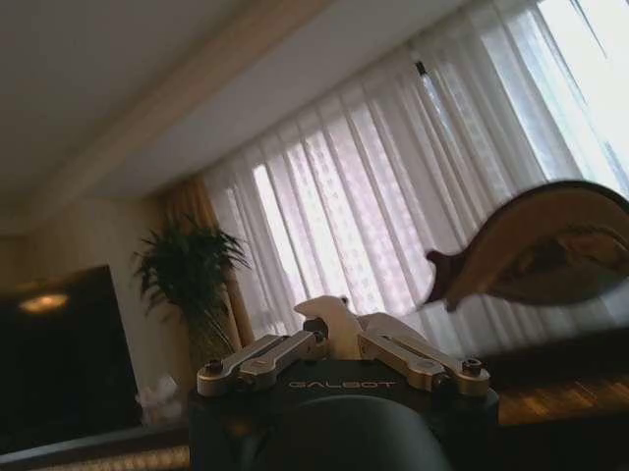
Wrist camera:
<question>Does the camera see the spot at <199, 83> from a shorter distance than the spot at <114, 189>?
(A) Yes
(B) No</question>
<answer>A</answer>
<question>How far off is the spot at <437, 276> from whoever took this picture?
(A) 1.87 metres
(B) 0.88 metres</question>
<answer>A</answer>
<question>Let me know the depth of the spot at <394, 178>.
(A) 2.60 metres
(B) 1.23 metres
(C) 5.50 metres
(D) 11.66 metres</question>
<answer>A</answer>
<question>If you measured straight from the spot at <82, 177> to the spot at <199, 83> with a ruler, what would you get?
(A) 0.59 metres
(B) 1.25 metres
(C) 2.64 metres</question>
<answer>B</answer>
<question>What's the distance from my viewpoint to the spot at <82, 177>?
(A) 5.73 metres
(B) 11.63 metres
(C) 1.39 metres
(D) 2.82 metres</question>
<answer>D</answer>
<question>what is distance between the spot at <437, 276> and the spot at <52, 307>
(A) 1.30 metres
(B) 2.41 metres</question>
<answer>B</answer>
